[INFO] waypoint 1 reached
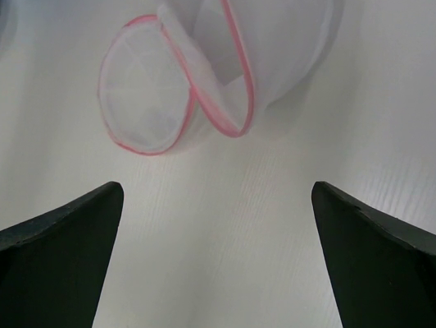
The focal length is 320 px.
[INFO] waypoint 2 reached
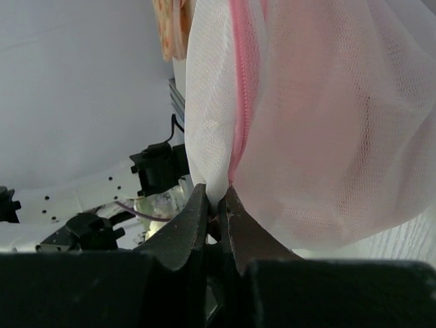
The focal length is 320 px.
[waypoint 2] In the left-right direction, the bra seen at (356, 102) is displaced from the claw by 6 centimeters to the right.
